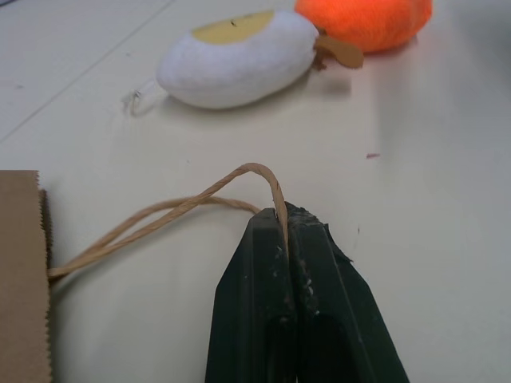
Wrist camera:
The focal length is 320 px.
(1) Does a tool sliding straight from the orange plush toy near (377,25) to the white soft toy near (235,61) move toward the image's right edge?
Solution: no
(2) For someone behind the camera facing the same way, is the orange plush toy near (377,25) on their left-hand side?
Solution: no
